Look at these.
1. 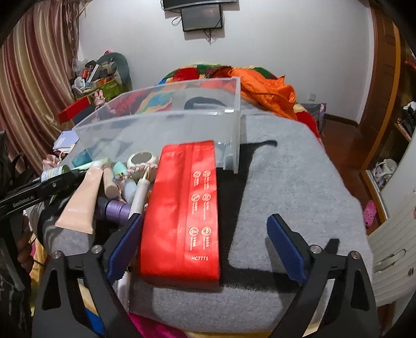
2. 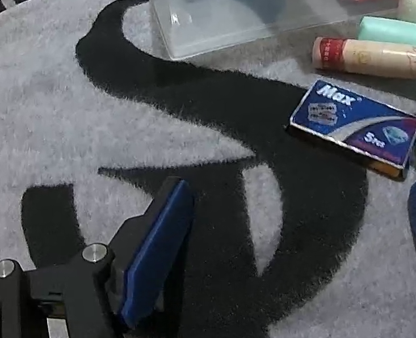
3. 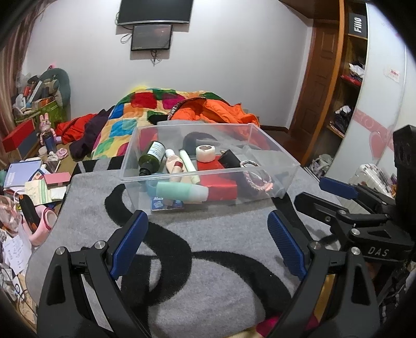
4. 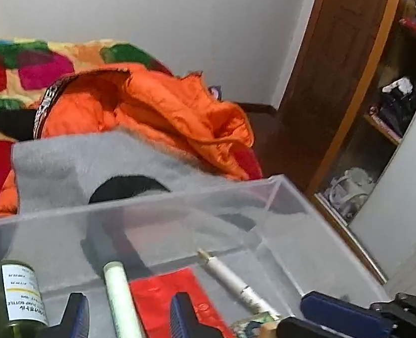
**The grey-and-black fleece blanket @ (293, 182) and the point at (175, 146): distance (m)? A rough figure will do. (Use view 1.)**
Approximately 0.14 m

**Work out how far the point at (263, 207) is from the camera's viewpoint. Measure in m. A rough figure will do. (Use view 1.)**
Approximately 0.15 m

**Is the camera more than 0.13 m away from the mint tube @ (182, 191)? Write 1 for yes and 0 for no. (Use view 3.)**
1

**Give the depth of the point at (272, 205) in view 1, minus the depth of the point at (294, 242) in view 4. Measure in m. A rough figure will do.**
-0.11 m

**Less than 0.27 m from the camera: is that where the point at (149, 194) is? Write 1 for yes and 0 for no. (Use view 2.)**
1

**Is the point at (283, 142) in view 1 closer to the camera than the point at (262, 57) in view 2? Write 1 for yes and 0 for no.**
0

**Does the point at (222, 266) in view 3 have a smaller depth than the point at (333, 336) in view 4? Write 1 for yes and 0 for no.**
0

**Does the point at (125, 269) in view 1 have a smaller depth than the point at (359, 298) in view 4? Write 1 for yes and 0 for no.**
1

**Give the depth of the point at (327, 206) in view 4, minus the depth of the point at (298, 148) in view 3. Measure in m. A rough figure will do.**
-0.47 m

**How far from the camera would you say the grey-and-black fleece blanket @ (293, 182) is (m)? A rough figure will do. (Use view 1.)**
Approximately 0.16 m

